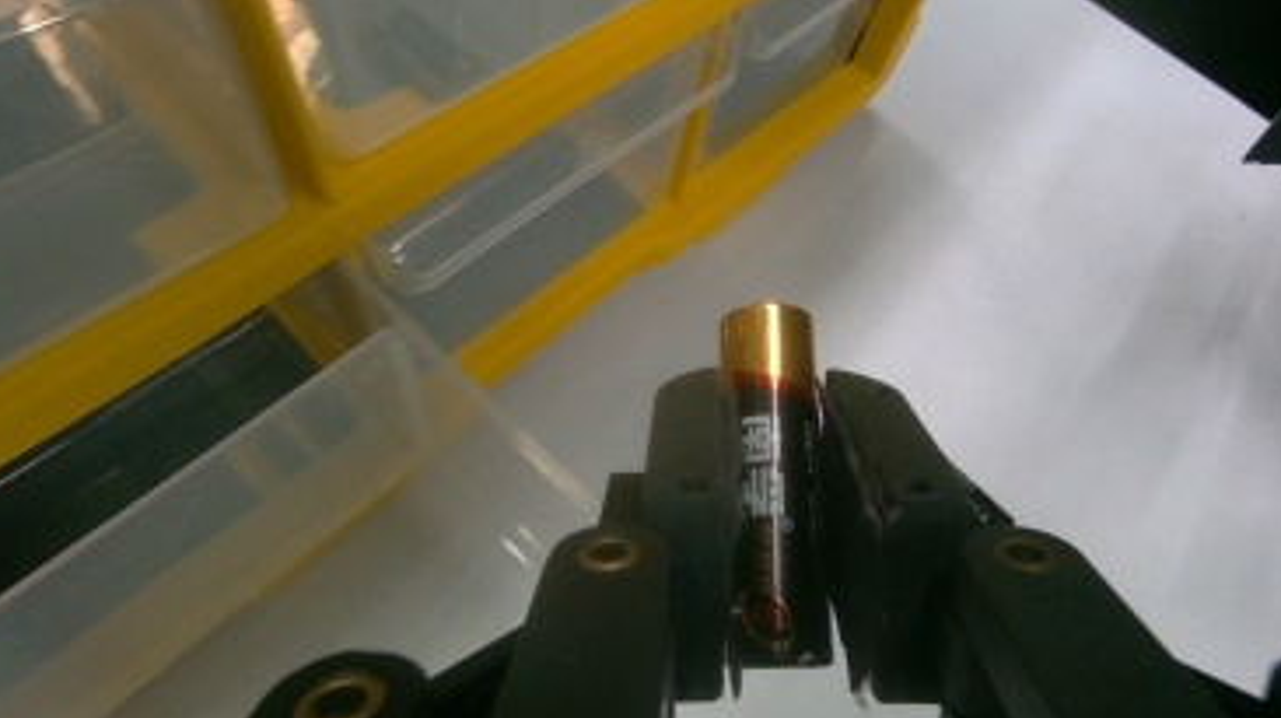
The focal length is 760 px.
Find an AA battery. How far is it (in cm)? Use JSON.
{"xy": [778, 611], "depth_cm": 8.6}
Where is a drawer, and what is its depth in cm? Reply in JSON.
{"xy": [113, 162], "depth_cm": 11.6}
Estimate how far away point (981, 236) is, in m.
0.340
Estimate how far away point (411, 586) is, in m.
0.229
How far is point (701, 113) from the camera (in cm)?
24.3
